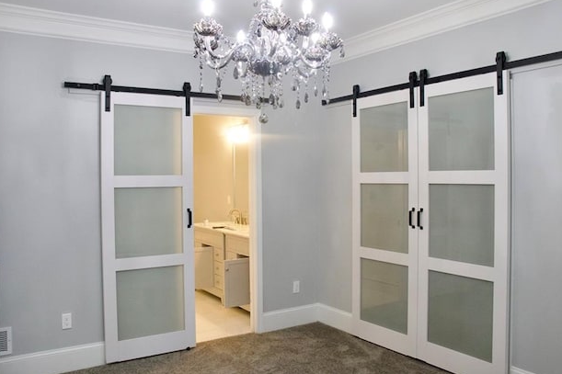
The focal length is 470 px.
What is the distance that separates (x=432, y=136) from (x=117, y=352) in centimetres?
296

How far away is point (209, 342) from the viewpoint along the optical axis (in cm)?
411

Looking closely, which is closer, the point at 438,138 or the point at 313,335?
the point at 438,138

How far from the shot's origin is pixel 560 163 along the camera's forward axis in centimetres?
282

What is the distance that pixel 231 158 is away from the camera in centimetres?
606

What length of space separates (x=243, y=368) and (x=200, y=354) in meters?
0.47

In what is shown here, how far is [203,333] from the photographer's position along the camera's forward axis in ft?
14.4

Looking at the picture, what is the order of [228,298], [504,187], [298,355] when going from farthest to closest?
[228,298], [298,355], [504,187]

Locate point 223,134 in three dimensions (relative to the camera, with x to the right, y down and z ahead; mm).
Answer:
(-771, -697, 6218)

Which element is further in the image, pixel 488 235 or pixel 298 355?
pixel 298 355

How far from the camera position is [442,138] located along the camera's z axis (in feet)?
11.4

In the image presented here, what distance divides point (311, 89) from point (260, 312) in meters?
2.20

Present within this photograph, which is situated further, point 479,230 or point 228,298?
point 228,298

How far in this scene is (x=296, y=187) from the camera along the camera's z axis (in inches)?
179

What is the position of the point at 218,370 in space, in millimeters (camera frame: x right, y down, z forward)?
(-468, 1376, 3510)

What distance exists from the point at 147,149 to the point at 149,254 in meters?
0.86

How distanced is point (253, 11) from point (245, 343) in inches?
108

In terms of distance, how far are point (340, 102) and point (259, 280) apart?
183cm

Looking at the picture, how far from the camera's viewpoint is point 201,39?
7.06ft

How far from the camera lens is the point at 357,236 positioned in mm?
4152

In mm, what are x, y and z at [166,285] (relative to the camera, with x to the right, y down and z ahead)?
(-953, 823, 3919)

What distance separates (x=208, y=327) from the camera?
4.56 metres

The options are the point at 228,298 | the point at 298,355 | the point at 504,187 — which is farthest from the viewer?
the point at 228,298
